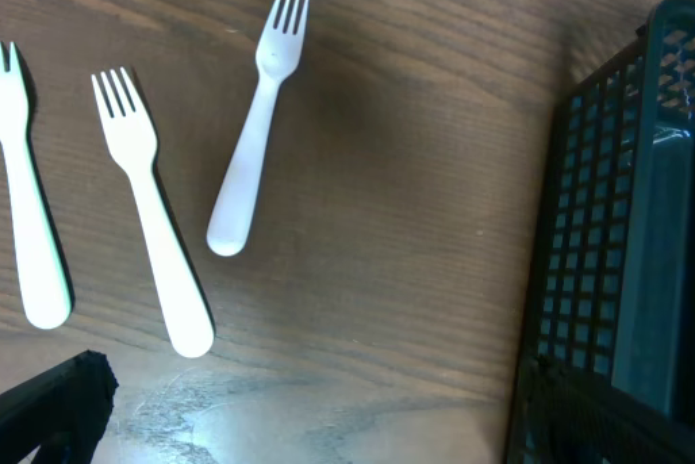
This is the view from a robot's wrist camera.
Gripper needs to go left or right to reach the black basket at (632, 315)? right
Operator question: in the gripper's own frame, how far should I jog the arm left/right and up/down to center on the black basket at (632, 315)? right by 13.7 centimetres / down by 4.6 centimetres
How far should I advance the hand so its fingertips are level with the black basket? 7.9 centimetres
